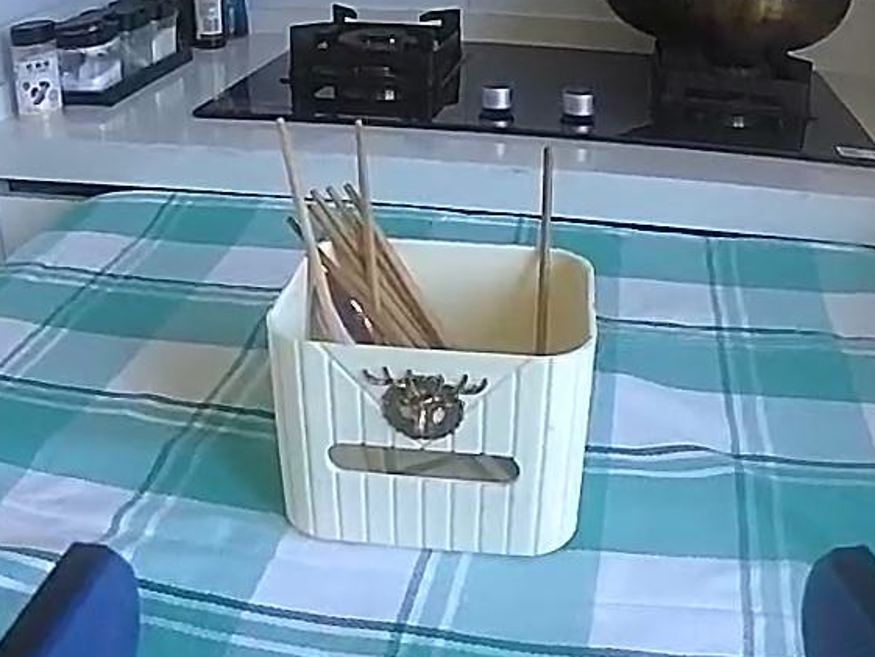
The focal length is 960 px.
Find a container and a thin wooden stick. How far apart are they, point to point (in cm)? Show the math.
Container: pixel (407, 447), depth ≈ 47.5 cm
Thin wooden stick: pixel (322, 306), depth ≈ 53.6 cm
Offset in the image plane ≈ 8.6 cm
Depth offset = 53.6 − 47.5 = 6.1 cm
Straight-line distance = √(offset in the image plane² + depth offset²) = √(8.6² + 6.1²) = 10.5 cm
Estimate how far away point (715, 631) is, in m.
0.45
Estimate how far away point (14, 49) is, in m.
0.99
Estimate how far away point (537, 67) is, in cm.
124.7
